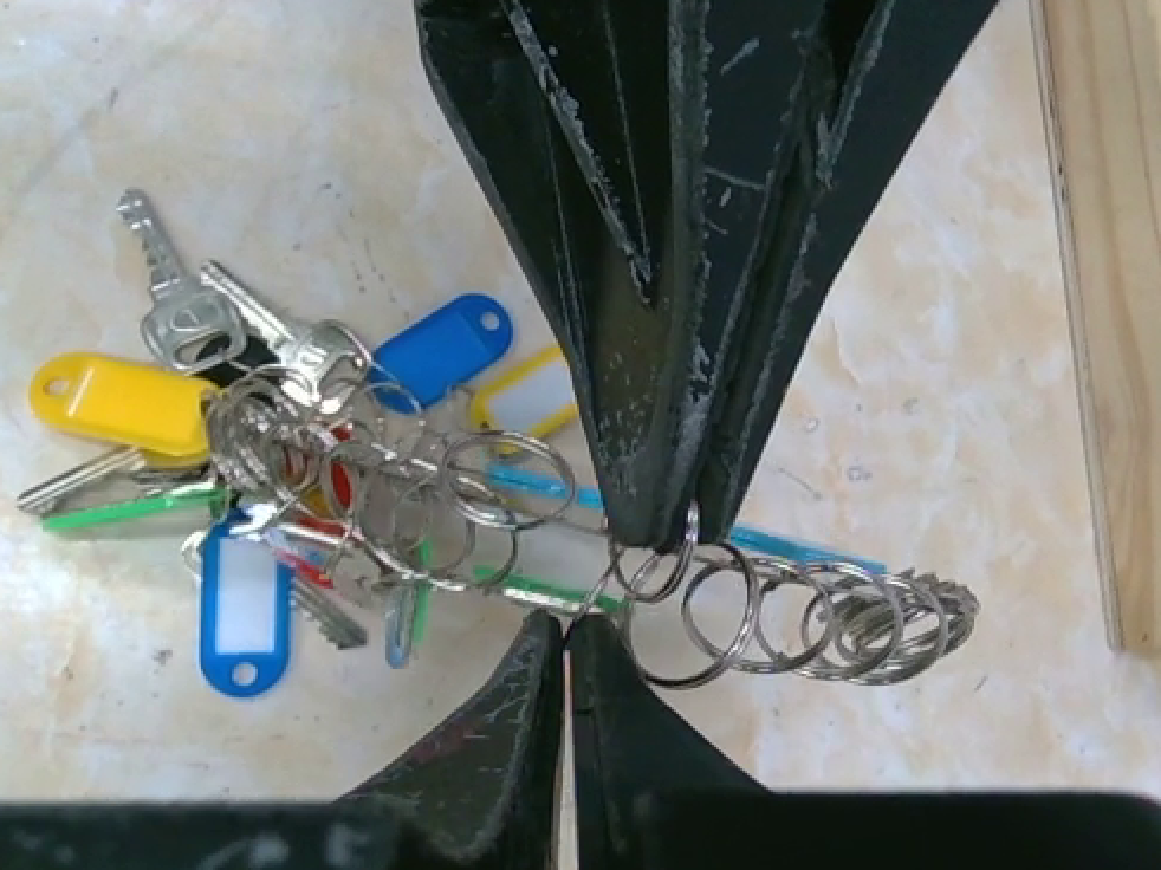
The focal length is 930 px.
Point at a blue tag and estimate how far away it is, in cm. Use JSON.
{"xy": [448, 346], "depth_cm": 27.0}
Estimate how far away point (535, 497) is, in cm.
27.9
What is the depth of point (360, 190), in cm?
27.3
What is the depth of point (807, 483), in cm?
32.2
